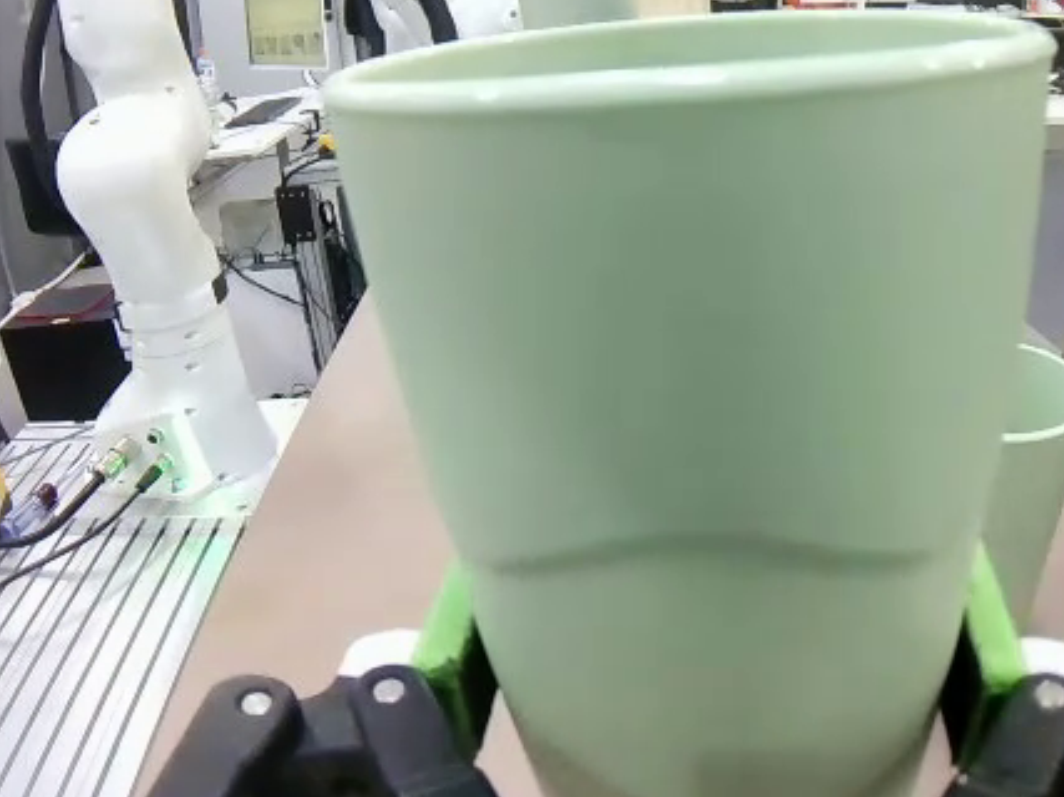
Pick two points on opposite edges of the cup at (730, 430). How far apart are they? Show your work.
True span ≈ 6.1 cm
Edge pixels: (420, 442), (1003, 420)
Apparent span = √((1003 - 420)² + (442 - 420)²) = 583 px
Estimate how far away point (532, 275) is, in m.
0.071
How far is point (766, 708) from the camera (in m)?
0.093
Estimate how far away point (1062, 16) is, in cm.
577.2
